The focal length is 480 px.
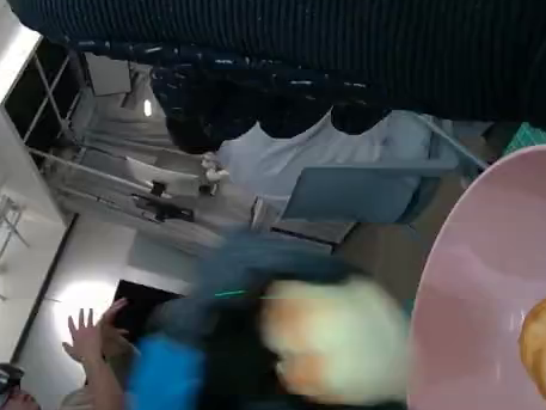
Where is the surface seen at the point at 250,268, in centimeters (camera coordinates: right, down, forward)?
(-0.7, 2.0, 15.5)

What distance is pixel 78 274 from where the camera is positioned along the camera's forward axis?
3920 millimetres

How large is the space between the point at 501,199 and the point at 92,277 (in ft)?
13.162

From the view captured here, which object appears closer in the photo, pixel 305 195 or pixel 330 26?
pixel 330 26

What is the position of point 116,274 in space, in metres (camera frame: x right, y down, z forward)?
(-1.302, 0.577, 3.923)

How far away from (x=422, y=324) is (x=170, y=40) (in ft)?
0.991

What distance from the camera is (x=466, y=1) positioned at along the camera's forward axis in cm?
6.5

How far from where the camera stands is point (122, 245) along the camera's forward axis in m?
4.018

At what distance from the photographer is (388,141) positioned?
1285mm

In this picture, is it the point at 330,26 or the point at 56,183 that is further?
the point at 56,183

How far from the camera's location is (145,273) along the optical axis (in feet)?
12.888

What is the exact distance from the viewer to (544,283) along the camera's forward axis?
0.992 ft

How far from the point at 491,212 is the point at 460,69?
263mm

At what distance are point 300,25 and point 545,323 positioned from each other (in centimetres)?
25.6

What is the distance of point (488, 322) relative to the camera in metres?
0.323

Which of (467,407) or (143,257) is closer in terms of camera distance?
(467,407)

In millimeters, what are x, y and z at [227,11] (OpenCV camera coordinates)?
(-7, -30, 72)

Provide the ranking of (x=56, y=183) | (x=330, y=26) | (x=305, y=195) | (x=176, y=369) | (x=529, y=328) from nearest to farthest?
(x=330, y=26), (x=176, y=369), (x=529, y=328), (x=305, y=195), (x=56, y=183)

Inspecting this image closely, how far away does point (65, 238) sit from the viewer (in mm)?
4023

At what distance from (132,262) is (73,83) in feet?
5.072

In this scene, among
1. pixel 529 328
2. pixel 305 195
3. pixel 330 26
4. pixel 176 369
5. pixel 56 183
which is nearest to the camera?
pixel 330 26

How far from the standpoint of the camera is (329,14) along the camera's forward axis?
0.229 ft

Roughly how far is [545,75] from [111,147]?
3.890m
